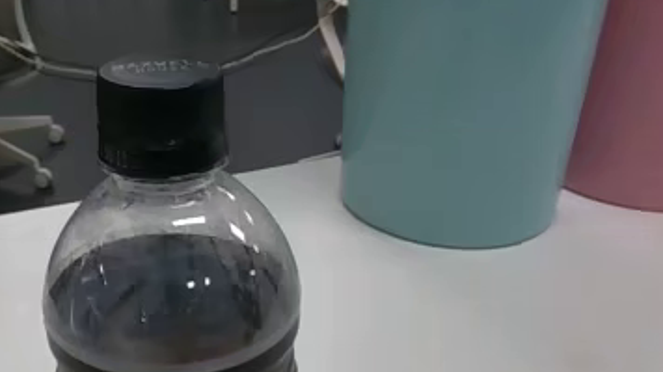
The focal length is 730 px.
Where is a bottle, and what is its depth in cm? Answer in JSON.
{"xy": [170, 318], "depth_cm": 16.7}
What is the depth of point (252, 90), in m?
3.398
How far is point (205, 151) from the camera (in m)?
0.168
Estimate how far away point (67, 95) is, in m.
3.319
